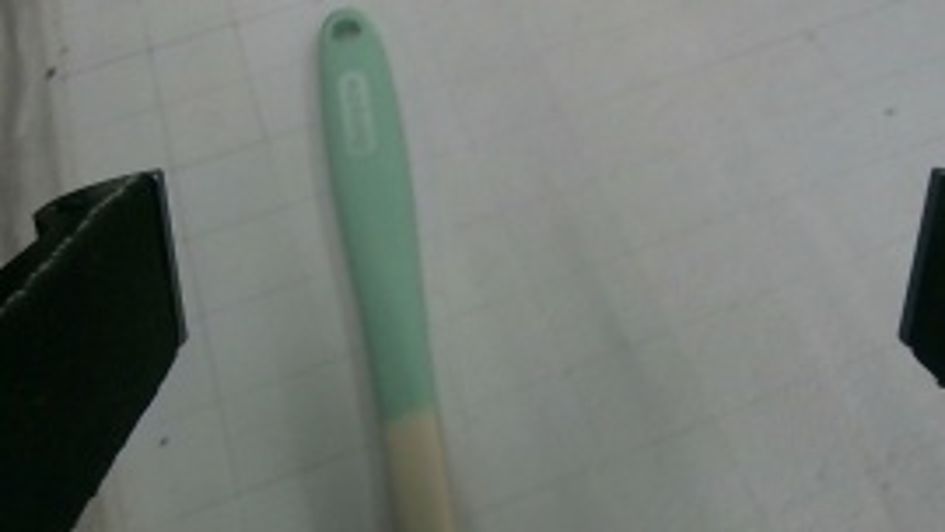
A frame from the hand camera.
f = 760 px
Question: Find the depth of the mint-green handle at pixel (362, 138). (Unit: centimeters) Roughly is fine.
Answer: 19cm

